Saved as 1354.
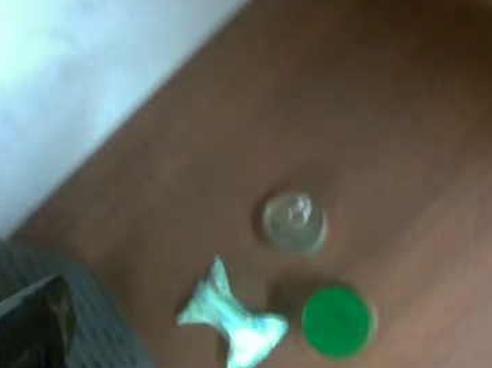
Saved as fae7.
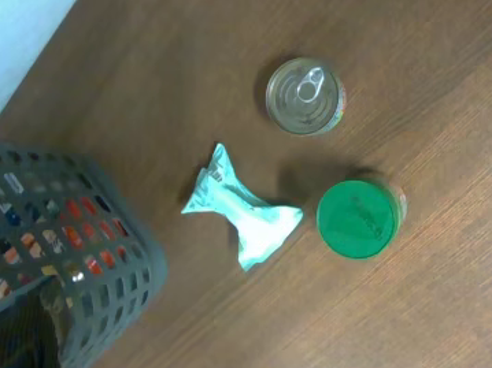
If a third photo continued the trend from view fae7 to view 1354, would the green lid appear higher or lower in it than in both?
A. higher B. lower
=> B. lower
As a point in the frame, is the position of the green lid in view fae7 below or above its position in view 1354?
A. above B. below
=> A. above
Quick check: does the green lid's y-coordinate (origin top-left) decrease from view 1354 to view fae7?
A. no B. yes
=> B. yes
